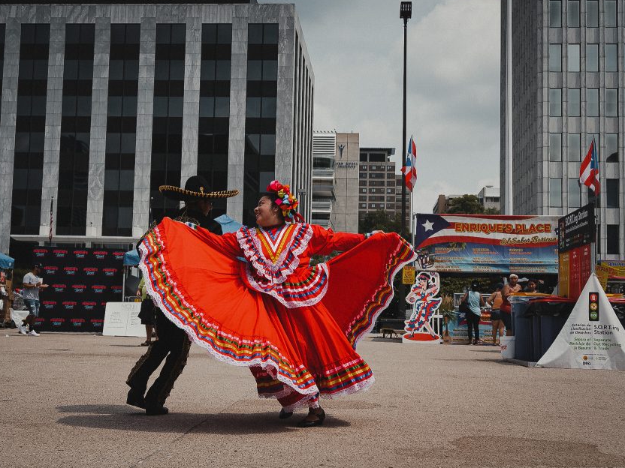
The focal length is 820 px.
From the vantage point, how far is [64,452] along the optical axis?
4.61m

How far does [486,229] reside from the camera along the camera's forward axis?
3072 cm

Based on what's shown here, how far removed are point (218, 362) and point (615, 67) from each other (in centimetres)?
6275

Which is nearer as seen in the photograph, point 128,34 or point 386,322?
point 386,322

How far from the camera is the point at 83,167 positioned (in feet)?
197

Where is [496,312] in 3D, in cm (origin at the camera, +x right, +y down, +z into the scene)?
(477, 204, 2132)

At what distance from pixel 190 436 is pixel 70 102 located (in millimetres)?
59153

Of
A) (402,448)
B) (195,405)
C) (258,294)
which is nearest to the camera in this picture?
(402,448)

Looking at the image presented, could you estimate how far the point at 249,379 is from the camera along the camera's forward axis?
10.1 m

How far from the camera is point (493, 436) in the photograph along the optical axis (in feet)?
18.5

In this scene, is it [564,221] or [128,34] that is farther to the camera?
[128,34]

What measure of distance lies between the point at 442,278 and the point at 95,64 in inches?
1482

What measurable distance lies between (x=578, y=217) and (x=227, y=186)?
4596 cm

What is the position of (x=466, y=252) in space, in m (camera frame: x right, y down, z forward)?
(5.71, 0.68, 30.30)

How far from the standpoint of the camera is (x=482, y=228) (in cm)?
3069

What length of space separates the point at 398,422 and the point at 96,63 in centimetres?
5898

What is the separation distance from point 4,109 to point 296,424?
60.2m

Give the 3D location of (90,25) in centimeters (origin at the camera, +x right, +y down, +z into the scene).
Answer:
(-1684, -1587, 6161)

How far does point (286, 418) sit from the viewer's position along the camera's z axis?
630 centimetres

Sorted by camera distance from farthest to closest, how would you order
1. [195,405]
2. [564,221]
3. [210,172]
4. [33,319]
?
[210,172], [33,319], [564,221], [195,405]

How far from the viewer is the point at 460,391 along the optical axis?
8898mm

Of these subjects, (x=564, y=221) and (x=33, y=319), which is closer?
(x=564, y=221)

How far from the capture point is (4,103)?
60.8 meters
